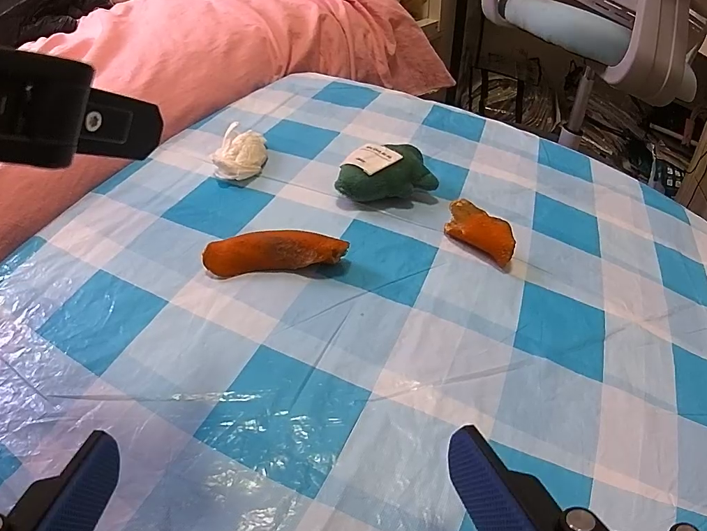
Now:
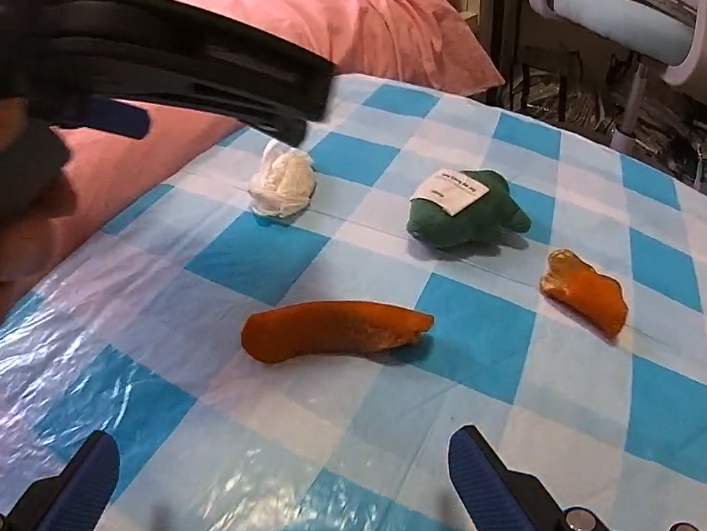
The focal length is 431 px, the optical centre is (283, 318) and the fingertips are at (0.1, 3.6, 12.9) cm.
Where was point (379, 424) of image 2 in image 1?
[305, 317]
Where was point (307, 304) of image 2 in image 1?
[251, 233]
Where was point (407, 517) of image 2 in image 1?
[325, 378]
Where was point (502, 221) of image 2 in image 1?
[412, 180]
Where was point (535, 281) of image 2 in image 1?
[440, 226]
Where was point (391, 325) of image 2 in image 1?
[314, 245]
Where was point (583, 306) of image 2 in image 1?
[477, 241]
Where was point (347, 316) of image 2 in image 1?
[281, 240]
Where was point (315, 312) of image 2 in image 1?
[257, 239]
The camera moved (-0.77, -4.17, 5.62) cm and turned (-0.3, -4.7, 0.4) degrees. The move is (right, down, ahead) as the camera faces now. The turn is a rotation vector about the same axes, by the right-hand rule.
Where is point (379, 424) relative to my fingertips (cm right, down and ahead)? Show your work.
In image 1: (305, 317)
Lens distortion: small
Corrected for the turn = (305, 317) rotated by (0.3, 4.7, -0.4) degrees = (341, 314)
Parallax in y = 314 − 424 = -110 px
Pixels from centre = 314 − 318 = -4 px
Depth = (focal length × move down − pixels from centre × move ahead) ÷ parallax = (431 × (-4.17) − (-4) × 5.62) ÷ (-110) = (-1797.27 − (-22.48)) ÷ (-110) = -1774.79 ÷ (-110) = 16.1 cm
Right of the camera ≈ 3.8 cm
Down from the camera ≈ 4.1 cm
From the fingertips = (right, down, depth) − fingertips = (3.8, 4.1, 16.1) − (0.1, 3.6, 12.9) = (3.7, 0.5, 3.2) cm
Between the fingers? no
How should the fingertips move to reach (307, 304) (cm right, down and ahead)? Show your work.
In image 1: (251, 233)
Lens distortion: small
Corrected for the turn = (251, 233) rotated by (0.3, 4.7, -0.4) degrees = (286, 231)
Parallax in y = 231 − 304 = -73 px
Pixels from centre = 231 − 318 = -87 px
Depth = (focal length × move down − pixels from centre × move ahead) ÷ parallax = (431 × (-4.17) − (-87) × 5.62) ÷ (-73) = (-1797.27 − (-488.94)) ÷ (-73) = -1308.33 ÷ (-73) = 17.9 cm
Right of the camera = (x − centre x) × depth ÷ focal length = (307 − 283) × 17.9 ÷ 431 = 1.0 cm
Down from the camera = (y − centre y) × depth ÷ focal length = (304 − 318) × 17.9 ÷ 431 = -0.6 cm
From the fingertips = (right, down, depth) − fingertips = (1.0, -0.6, 17.9) − (0.1, 3.6, 12.9) = (0.9, -4.2, 5.0) cm
Between the fingers? no
